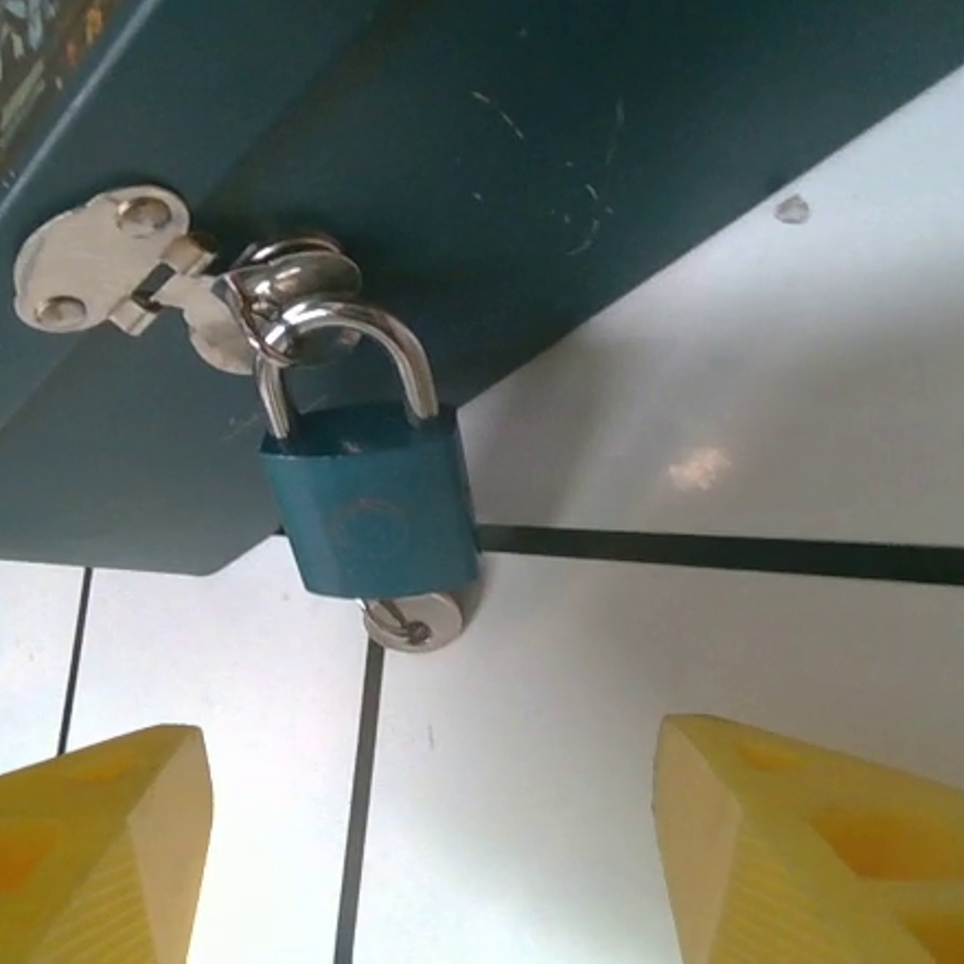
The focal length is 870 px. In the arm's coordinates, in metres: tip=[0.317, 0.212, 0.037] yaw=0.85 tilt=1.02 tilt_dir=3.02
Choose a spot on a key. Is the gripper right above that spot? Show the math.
Key: pixel (415, 618)
Going straight down, the gripper lands at: (570, 758)
Offset right in the image: about -0.020 m
Offset up in the image: about 0.020 m
Image right, in the arm's axes = (cos(yaw), sin(yaw)) = (cos(0.85), sin(0.85)) = (0.660, 0.751)
Image up, in the arm's axes = (-sin(yaw), cos(yaw)) = (-0.751, 0.660)
Move = offset right * image right + offset up * image up = -0.020 * (0.660, 0.751) + 0.020 * (-0.751, 0.660) = (-0.028, -0.002) m
Goal = tip + move = (0.317, 0.212) + (-0.028, -0.002) = (0.289, 0.210) m
Distance to move = sqrt((-0.028)^2 + (-0.002)^2) = 0.028 m
Lined up (within 0.02 m)? 0.028 >= 0.02, so no
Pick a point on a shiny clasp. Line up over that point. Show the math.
Shiny clasp: pixel (132, 274)
Going straight down, the gripper lands at: (570, 758)
Offset right in the image: about -0.005 m
Offset up in the image: about 0.046 m
Image right, in the arm's axes = (cos(yaw), sin(yaw)) = (cos(0.85), sin(0.85)) = (0.660, 0.751)
Image up, in the arm's axes = (-sin(yaw), cos(yaw)) = (-0.751, 0.660)
Move = offset right * image right + offset up * image up = -0.005 * (0.660, 0.751) + 0.046 * (-0.751, 0.660) = (-0.038, 0.027) m
Goal = tip + move = (0.317, 0.212) + (-0.038, 0.027) = (0.279, 0.239) m
Distance to move = sqrt((-0.038)^2 + 0.027^2) = 0.047 m
Lined up before moving (within 0.02 m)? 0.047 >= 0.02, so no
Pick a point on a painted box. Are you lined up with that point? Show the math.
Painted box: pixel (634, 110)
Going straight down, the gripper lands at: (570, 758)
Offset right in the image: about 0.034 m
Offset up in the image: about 0.063 m
Image right, in the arm's axes = (cos(yaw), sin(yaw)) = (cos(0.85), sin(0.85)) = (0.660, 0.751)
Image up, in the arm's axes = (-sin(yaw), cos(yaw)) = (-0.751, 0.660)
Move = offset right * image right + offset up * image up = 0.034 * (0.660, 0.751) + 0.063 * (-0.751, 0.660) = (-0.025, 0.067) m
Goal = tip + move = (0.317, 0.212) + (-0.025, 0.067) = (0.292, 0.279) m
Distance to move = sqrt((-0.025)^2 + 0.067^2) = 0.072 m
Lined up (within 0.02 m)? 0.072 >= 0.02, so no
